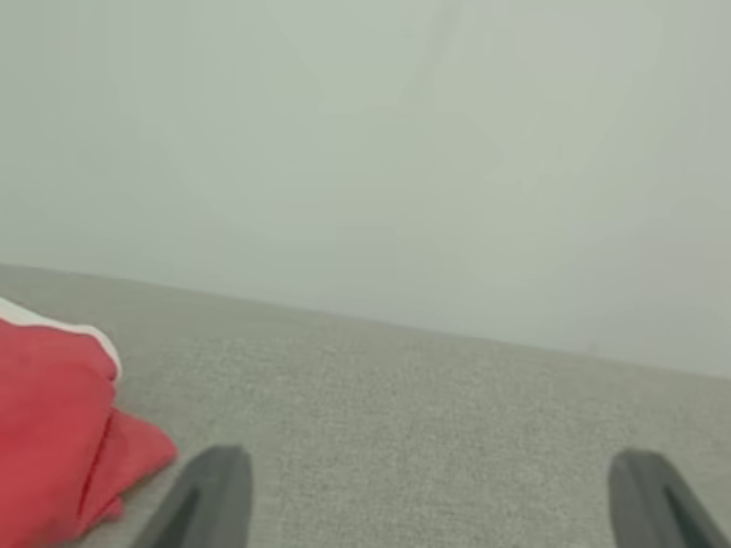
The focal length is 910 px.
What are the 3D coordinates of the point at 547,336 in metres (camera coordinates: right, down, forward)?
(0.129, 0.046, 0.641)

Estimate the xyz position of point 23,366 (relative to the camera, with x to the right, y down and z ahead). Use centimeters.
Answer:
(-11.0, 3.0, 28.9)

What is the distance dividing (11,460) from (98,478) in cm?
2.8

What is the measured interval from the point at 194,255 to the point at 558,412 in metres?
0.333

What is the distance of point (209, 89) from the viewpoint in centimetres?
59.9

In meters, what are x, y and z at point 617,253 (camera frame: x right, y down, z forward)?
(0.171, -0.013, 0.618)

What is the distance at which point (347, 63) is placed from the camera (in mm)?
588

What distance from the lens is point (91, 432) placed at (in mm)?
271

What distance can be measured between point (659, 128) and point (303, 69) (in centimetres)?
23.1

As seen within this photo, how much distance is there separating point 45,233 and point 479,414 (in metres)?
0.392

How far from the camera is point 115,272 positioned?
0.644 m

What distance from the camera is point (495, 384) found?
399 millimetres

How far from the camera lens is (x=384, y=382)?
384 mm

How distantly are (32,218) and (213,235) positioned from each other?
0.126 m

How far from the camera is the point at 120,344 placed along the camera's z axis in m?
0.392

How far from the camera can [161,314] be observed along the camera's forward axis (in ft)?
1.415

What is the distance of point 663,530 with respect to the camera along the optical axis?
88 mm
